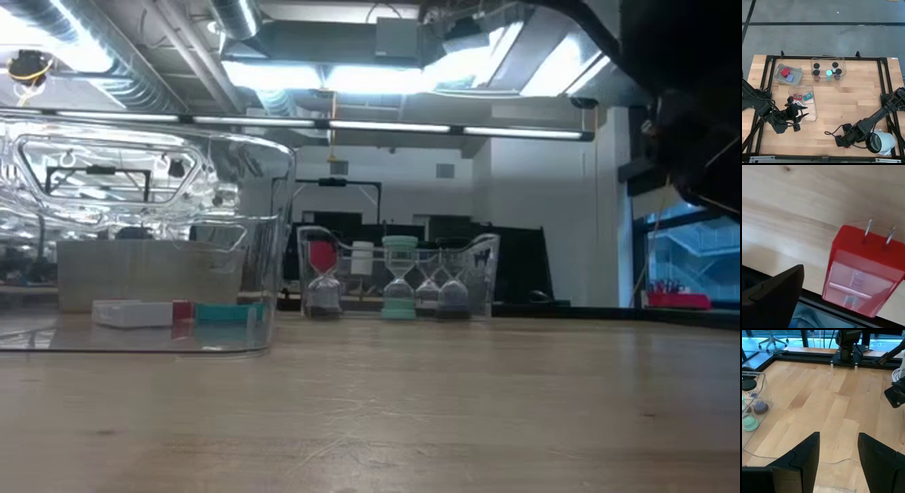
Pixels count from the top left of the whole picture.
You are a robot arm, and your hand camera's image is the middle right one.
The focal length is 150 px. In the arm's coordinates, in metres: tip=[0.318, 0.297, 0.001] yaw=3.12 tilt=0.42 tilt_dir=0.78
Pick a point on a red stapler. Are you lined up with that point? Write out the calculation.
Red stapler: pixel (865, 271)
Going straight down, the gripper lands at: (856, 270)
Error right in the image ≈ 0.008 m
Error up in the image ≈ 0.018 m
Image right, in the arm's axes = (cos(yaw), sin(yaw)) = (cos(3.12), sin(3.12)) = (-1.000, 0.022)
Image up, in the arm's axes = (-sin(yaw), cos(yaw)) = (-0.022, -1.000)
Move = error right · image right + error up · image up = 0.008 · (-1.000, 0.022) + 0.018 · (-0.022, -1.000) = (-0.008, -0.018) m
Goal = tip + move = (0.318, 0.297) + (-0.008, -0.018) = (0.310, 0.279) m
Length of the move = √((-0.008)² + (-0.018)²) = 0.01970 m
Lined up (within 0.02 m)? 0.01970 < 0.02, so yes
